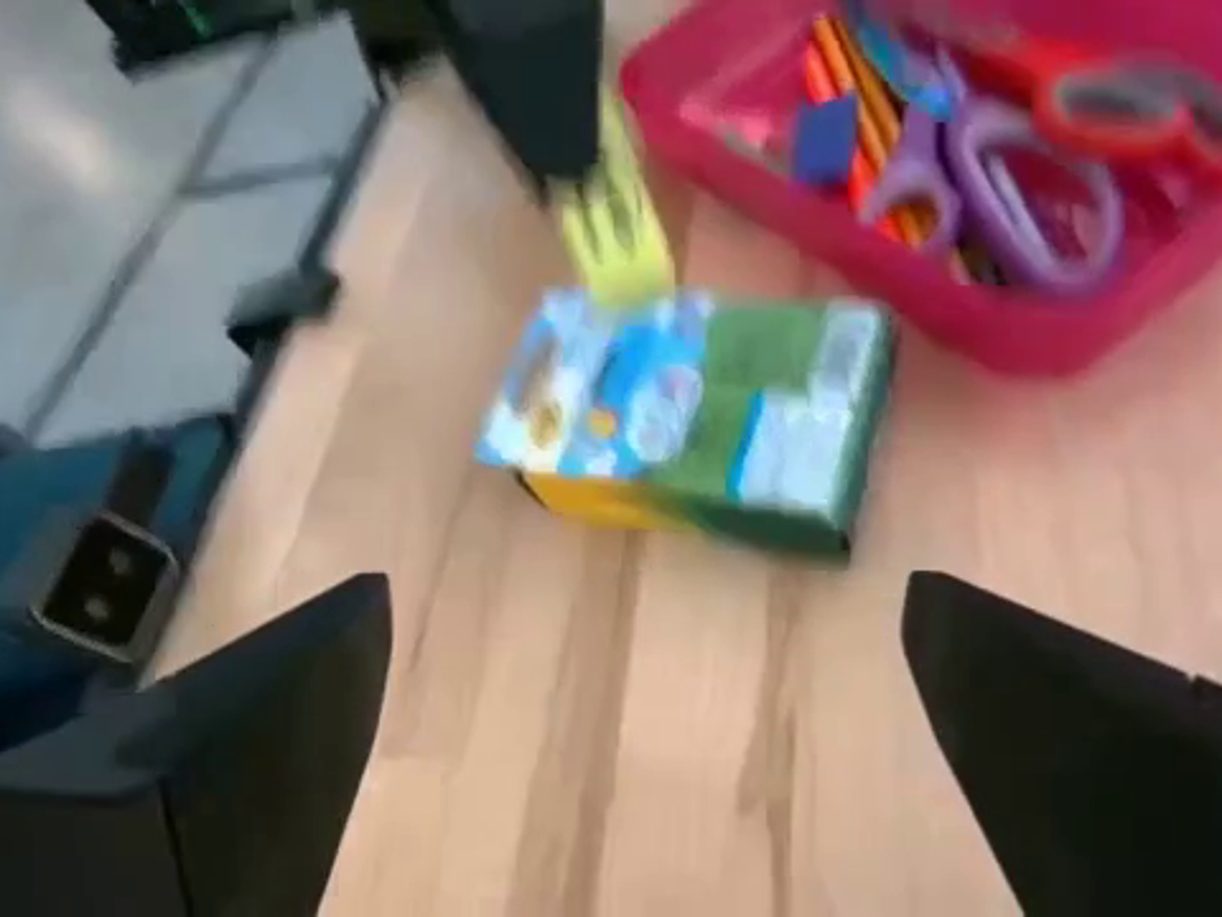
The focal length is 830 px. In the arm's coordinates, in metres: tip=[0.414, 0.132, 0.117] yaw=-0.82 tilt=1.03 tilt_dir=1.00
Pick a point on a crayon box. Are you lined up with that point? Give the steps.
Crayon box: at (691, 421)
Where the gripper would land if lowered straight down: (794, 807)
Error right in the picture ≈ -0.010 m
Error up in the picture ≈ 0.099 m
Picture right, in the arm's axes = (cos(yaw), sin(yaw)) = (cos(-0.82), sin(-0.82)) = (0.682, -0.731)
Picture up, in the arm's axes = (-sin(yaw), cos(yaw)) = (0.731, 0.682)
Move = error right * picture right + error up * picture up = -0.010 * (0.682, -0.731) + 0.099 * (0.731, 0.682) = (0.066, 0.075) m
New position = tip + move = (0.414, 0.132) + (0.066, 0.075) = (0.480, 0.207) m
Length of the move = sqrt(0.066^2 + 0.075^2) = 0.100 m
Lined up (within 0.02 m)? 0.100 >= 0.02, so no
